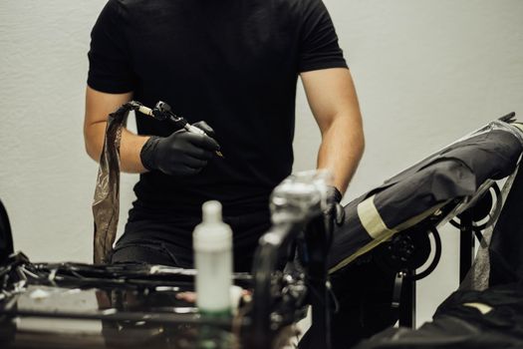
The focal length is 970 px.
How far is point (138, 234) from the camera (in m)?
2.27
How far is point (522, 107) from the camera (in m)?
2.84
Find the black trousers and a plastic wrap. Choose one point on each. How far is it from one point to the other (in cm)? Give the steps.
Black trousers: pixel (178, 239), depth: about 226.8 cm
Plastic wrap: pixel (109, 187), depth: about 207.1 cm
Difference across the image: about 18.2 cm
Depth difference = 226.8 - 207.1 = 19.7 cm
Total distance = sqrt(difference across the image^2 + depth difference^2) = sqrt(18.2^2 + 19.7^2) = 26.8 cm
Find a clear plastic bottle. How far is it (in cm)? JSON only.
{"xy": [213, 261], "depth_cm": 142.3}
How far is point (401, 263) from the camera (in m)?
1.97
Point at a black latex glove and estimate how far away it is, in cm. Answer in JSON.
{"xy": [179, 152], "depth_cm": 203.4}
